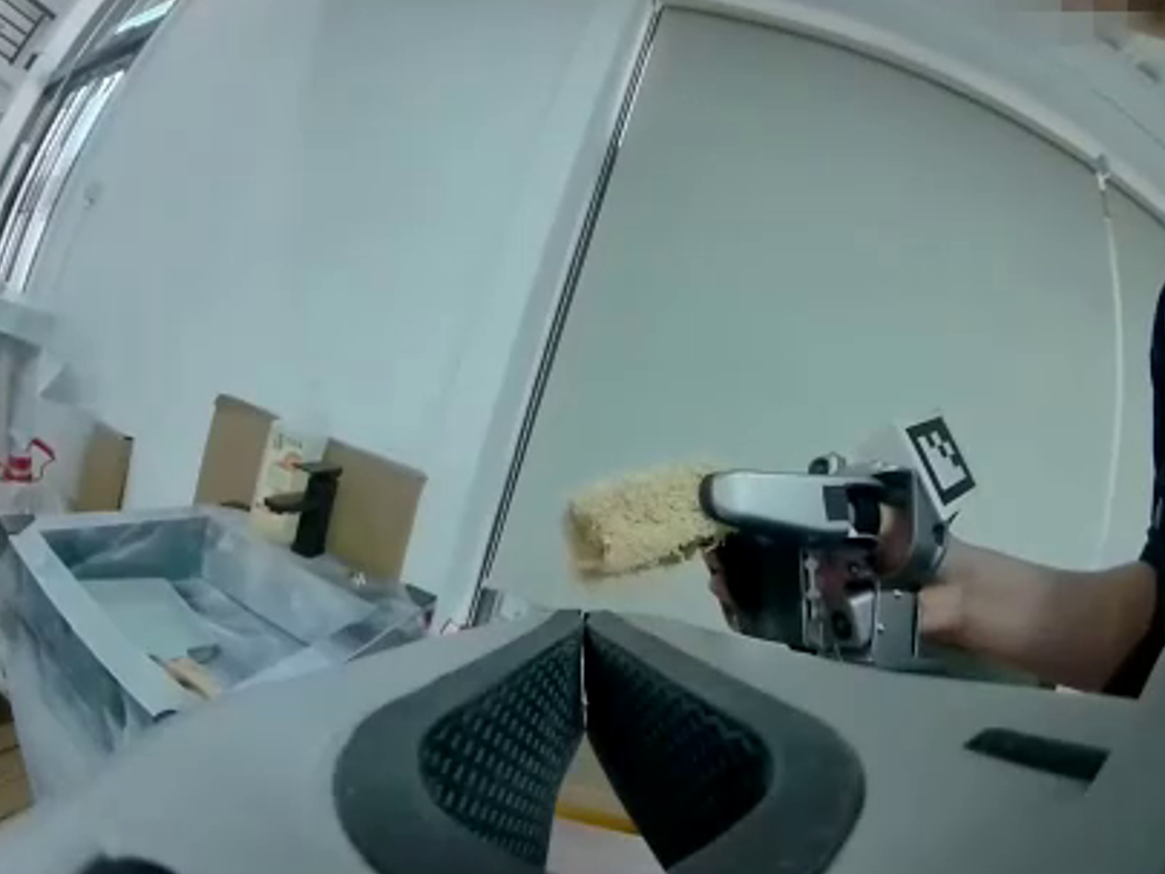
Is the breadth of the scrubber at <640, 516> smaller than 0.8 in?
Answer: no
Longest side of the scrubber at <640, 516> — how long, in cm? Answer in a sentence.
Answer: The object referred to as the scrubber at <640, 516> is roughly 7.0 cm long.
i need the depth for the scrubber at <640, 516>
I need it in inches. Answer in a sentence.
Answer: The camera sees the scrubber at <640, 516> at a depth of 8.2 in.
